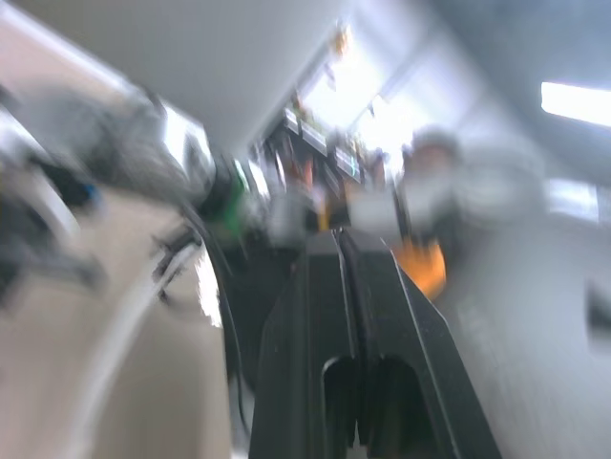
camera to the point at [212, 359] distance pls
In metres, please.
0.320m
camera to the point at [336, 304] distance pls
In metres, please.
0.063m
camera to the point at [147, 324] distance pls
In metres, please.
0.299m
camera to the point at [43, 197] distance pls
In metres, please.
0.219m
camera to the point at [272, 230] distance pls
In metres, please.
0.357m
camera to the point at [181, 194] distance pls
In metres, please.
0.283m
